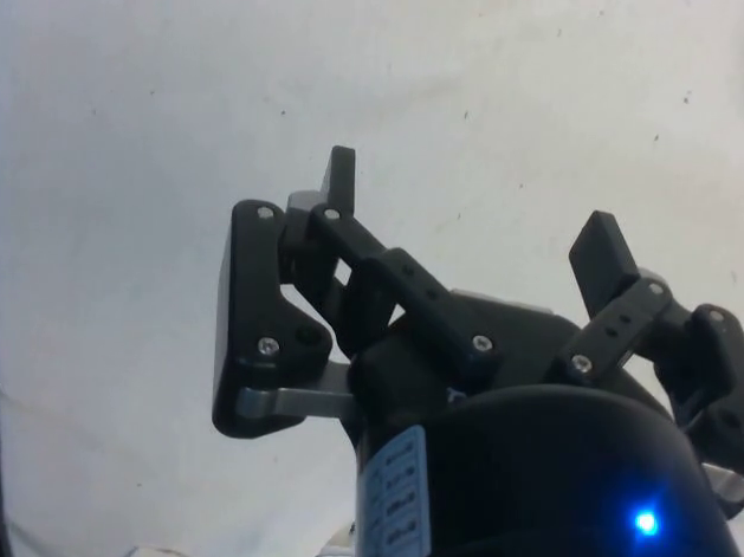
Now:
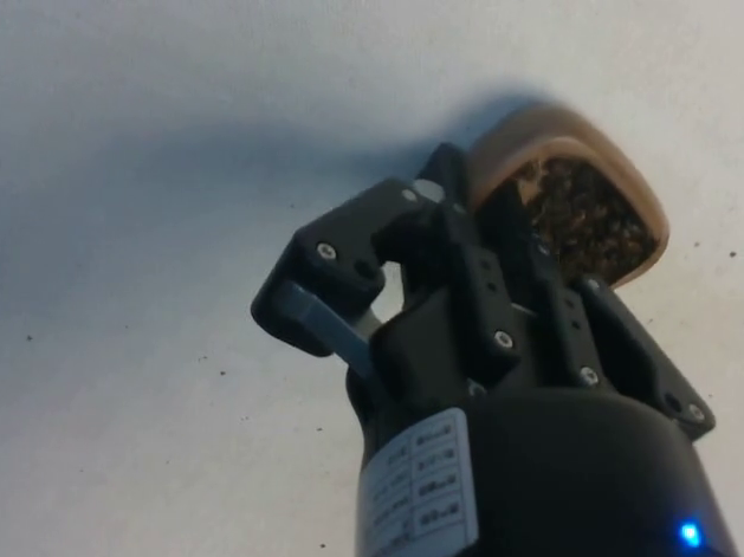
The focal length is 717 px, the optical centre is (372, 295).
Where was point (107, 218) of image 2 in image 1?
out of view
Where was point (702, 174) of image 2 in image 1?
out of view
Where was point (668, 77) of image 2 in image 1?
out of view
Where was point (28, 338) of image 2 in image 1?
[151, 93]
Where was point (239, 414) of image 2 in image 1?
[304, 154]
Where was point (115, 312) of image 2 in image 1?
[200, 61]
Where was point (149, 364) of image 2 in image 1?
[231, 109]
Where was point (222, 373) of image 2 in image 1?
[283, 112]
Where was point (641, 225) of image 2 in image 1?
out of view
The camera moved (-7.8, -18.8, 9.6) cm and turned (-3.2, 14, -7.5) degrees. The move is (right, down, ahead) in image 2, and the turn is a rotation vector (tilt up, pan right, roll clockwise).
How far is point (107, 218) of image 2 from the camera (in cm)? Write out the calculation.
In image 1: out of view, so can't triangulate
Depth ~ 26.0 cm
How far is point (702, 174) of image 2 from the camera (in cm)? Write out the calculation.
In image 1: out of view, so can't triangulate
Depth ~ 27.9 cm
